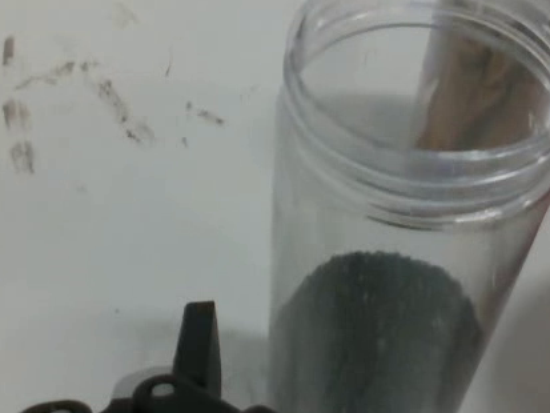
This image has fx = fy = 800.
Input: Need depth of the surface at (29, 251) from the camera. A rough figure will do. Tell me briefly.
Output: The surface at (29, 251) has a depth from the camera of 0.36 metres.
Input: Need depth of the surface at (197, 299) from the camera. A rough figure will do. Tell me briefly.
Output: The surface at (197, 299) has a depth from the camera of 0.35 metres.
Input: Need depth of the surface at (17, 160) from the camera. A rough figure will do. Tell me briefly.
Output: The surface at (17, 160) has a depth from the camera of 0.40 metres.
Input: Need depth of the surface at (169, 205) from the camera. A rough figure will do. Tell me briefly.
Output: The surface at (169, 205) has a depth from the camera of 0.38 metres.
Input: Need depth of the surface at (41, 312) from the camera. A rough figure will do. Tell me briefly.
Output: The surface at (41, 312) has a depth from the camera of 0.34 metres.
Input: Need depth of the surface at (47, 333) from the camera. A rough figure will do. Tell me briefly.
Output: The surface at (47, 333) has a depth from the camera of 0.34 metres.
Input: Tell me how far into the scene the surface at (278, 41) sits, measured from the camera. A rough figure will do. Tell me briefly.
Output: The depth of the surface at (278, 41) is 0.46 metres.
